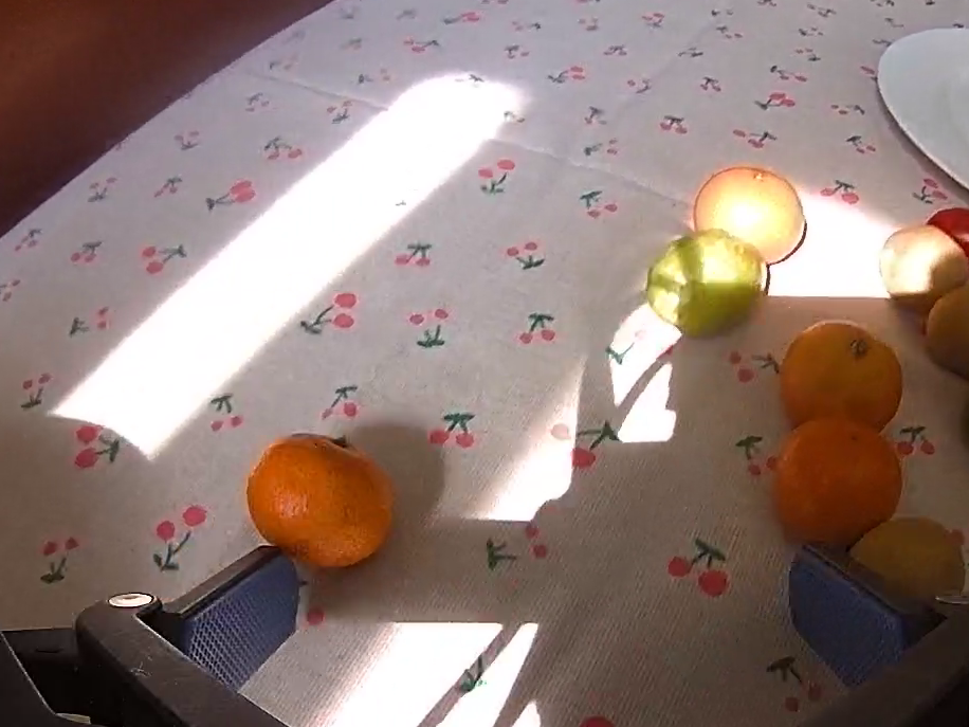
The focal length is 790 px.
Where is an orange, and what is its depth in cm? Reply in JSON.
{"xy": [320, 497], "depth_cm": 15.3}
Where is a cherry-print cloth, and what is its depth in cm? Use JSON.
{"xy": [396, 230], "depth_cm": 24.7}
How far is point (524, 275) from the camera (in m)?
0.234
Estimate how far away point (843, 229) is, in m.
0.250
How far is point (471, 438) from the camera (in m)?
0.194
